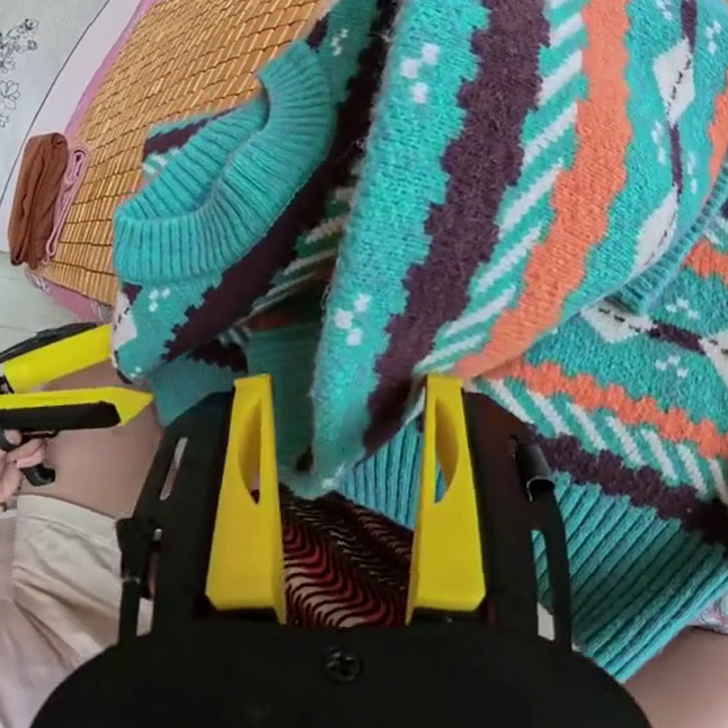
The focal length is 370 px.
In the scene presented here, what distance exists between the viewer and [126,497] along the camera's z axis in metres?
0.327

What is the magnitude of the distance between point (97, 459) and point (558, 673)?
0.442m

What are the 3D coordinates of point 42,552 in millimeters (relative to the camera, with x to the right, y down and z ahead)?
(-315, 184, 246)

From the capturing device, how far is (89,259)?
18.51 inches

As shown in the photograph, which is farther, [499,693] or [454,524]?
[454,524]

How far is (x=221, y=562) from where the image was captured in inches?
2.41

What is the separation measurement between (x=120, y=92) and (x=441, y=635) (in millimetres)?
987

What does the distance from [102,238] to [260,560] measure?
587 millimetres

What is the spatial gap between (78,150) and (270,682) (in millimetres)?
908

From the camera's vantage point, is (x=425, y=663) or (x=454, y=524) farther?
(x=454, y=524)

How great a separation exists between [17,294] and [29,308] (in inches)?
2.87

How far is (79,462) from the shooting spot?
321 millimetres

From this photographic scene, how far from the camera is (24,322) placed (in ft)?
3.250

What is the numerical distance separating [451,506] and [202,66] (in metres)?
0.627

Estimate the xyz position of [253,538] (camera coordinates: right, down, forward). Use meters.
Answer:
(-0.022, 0.035, 0.066)

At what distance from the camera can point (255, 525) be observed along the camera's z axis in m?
0.069

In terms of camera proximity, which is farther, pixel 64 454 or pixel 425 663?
pixel 64 454

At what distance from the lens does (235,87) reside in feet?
1.152

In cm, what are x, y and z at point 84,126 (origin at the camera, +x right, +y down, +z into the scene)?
(-69.1, -60.8, 64.8)

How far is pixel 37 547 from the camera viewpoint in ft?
0.812

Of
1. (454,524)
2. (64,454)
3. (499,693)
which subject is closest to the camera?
(499,693)

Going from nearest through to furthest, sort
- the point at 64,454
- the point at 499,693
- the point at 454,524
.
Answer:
the point at 499,693 < the point at 454,524 < the point at 64,454

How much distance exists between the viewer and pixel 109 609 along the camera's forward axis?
0.231m
